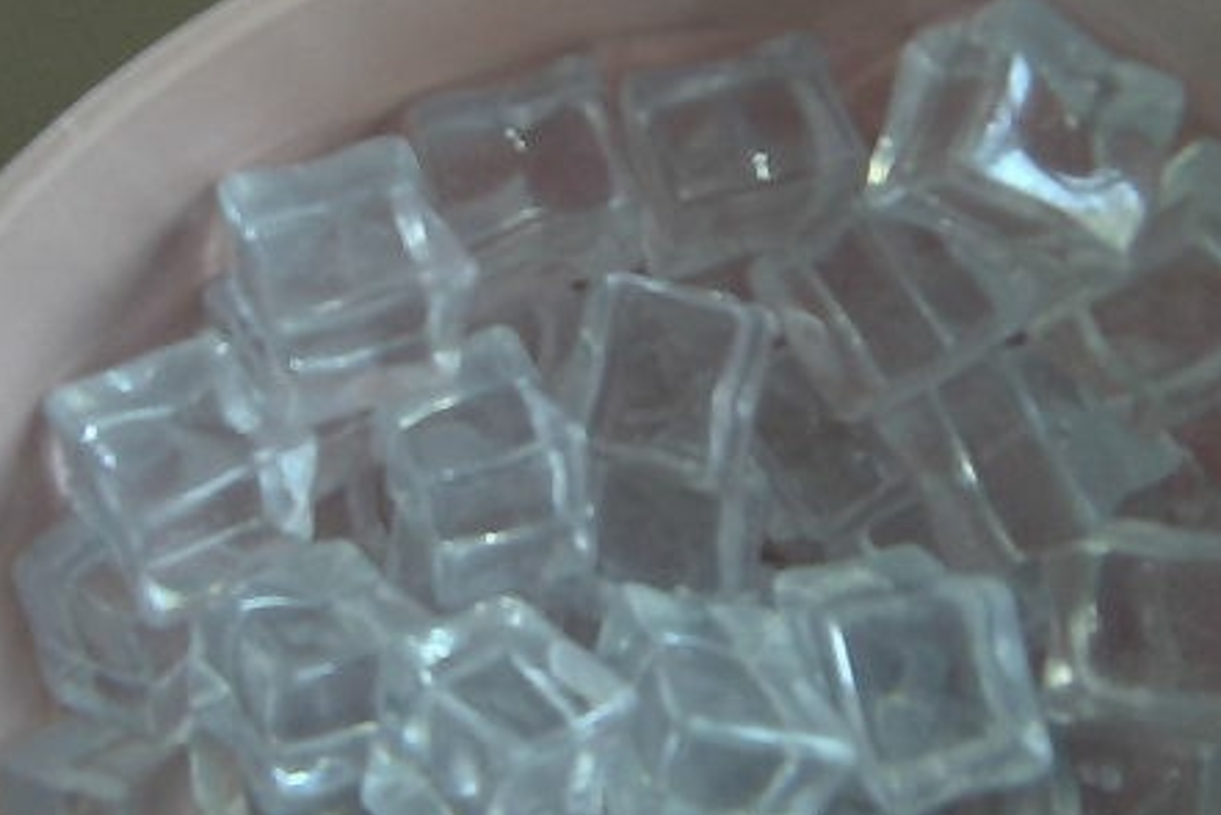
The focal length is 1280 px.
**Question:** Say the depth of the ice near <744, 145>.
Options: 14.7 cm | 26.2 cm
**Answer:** 14.7 cm

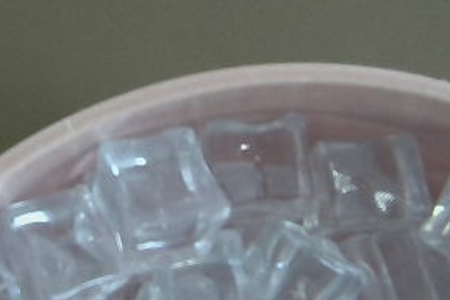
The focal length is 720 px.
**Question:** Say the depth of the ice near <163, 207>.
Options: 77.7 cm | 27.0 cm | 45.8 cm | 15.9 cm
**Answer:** 15.9 cm

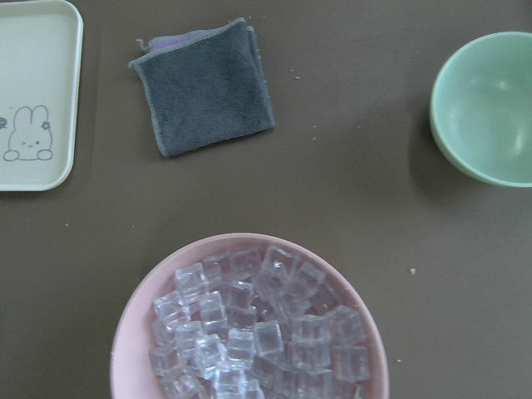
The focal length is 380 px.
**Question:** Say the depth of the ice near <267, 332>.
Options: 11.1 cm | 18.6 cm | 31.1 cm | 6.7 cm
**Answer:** 31.1 cm

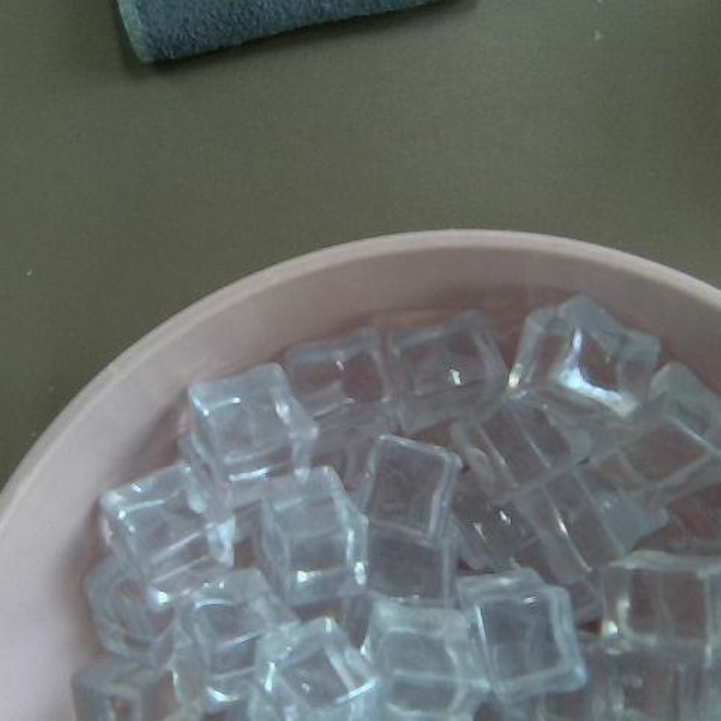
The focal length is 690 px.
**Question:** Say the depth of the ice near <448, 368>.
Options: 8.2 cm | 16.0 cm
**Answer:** 16.0 cm

